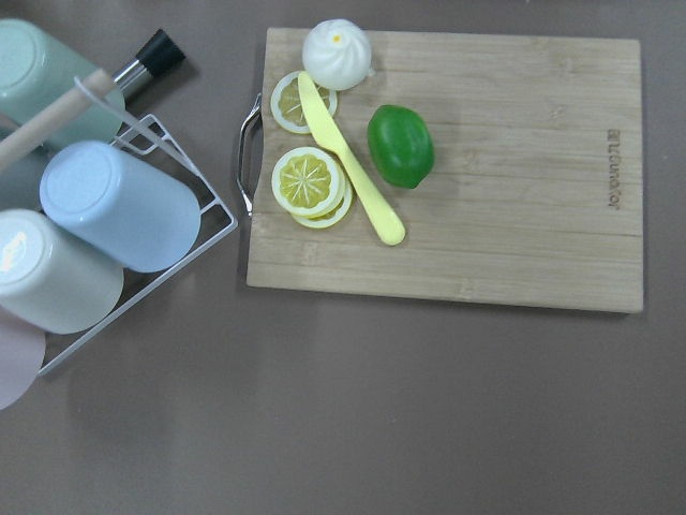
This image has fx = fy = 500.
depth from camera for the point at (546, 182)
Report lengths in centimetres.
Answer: around 42.2 cm
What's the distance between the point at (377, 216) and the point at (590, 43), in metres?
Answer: around 0.241 m
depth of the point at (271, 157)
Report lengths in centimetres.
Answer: around 43.9 cm
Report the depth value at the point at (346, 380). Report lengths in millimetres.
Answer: around 428 mm
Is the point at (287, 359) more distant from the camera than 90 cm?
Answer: no
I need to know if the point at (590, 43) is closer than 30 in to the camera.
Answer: yes
